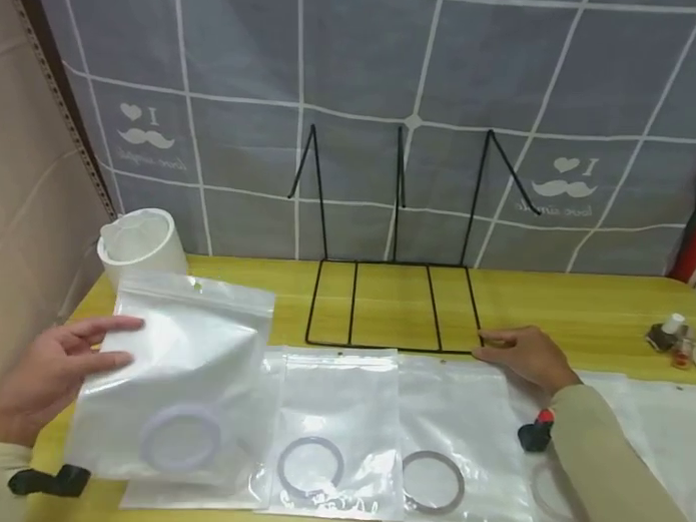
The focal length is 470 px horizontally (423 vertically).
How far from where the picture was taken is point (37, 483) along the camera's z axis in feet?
1.313

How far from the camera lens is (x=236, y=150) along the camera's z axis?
0.694 meters

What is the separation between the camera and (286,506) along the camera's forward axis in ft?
1.612

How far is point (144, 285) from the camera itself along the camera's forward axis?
17.89 inches

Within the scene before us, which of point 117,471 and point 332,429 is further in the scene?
point 332,429

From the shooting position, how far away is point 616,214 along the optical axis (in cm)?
71.5

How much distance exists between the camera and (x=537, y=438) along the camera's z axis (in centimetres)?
53.0

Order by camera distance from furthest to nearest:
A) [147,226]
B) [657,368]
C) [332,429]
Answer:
[147,226]
[657,368]
[332,429]

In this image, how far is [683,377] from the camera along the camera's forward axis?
24.49 inches

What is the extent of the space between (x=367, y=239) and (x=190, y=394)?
425mm

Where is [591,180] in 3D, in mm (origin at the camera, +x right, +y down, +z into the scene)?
(342, -126, 670)

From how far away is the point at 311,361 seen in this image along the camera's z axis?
640 mm

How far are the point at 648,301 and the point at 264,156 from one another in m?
0.648

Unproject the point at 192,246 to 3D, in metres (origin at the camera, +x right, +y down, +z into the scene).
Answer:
(-0.283, -0.030, 0.839)

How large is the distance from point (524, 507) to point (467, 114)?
1.659 ft

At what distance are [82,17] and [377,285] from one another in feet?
1.932

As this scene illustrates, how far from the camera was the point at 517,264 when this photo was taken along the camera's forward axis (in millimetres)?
794

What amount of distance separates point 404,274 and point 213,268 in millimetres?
330

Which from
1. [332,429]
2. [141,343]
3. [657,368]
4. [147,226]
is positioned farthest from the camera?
[147,226]

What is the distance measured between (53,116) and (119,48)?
0.264 m

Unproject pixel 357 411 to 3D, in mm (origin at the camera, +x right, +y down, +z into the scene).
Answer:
(12, 207, 580)

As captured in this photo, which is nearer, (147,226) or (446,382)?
(446,382)

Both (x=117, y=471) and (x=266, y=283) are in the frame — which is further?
(x=266, y=283)
